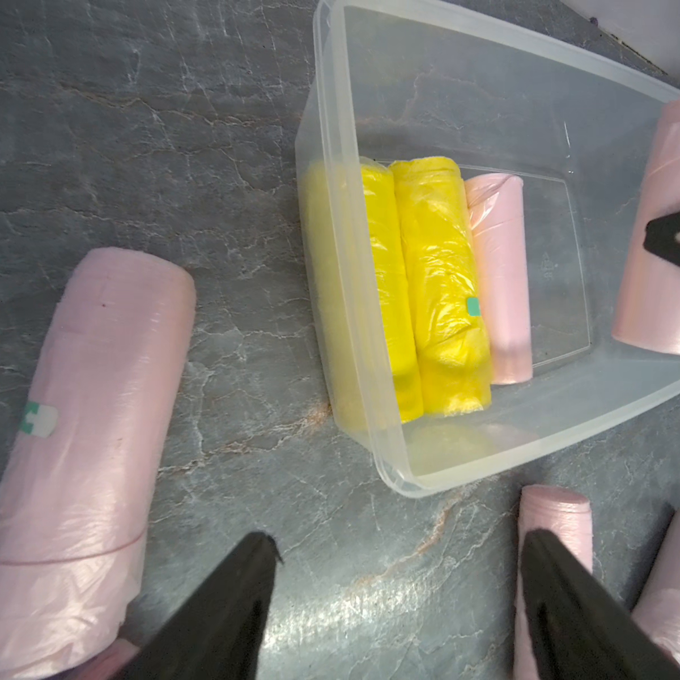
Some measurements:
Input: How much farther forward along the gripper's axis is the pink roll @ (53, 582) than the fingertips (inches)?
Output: 0.7
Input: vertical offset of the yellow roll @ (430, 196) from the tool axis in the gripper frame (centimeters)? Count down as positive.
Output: -5.6
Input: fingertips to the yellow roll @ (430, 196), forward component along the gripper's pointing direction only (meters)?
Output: 0.166
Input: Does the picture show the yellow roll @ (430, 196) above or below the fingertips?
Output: above
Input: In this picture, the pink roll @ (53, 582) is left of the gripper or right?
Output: left
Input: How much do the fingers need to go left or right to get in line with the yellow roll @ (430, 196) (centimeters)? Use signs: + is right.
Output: +2.3
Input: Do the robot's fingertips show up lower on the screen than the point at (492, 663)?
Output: no
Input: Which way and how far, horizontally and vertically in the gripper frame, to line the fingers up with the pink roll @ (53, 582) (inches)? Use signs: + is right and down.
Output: -4.5, +1.5
